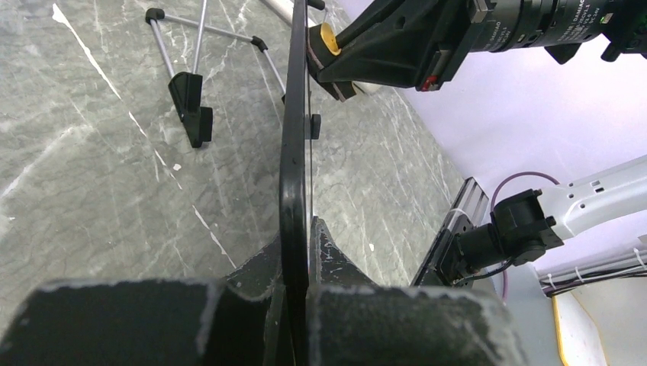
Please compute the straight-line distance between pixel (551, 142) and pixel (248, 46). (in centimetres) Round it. That's roughly 63 centimetres.
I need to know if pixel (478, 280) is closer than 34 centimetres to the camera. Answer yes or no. no
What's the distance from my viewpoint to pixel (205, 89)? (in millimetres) 353 millimetres or so.
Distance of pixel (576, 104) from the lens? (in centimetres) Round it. Roughly 63 centimetres from the viewpoint.
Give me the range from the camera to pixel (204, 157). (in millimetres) Somewhere near 311 millimetres.
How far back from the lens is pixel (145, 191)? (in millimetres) Its depth is about 259 millimetres.
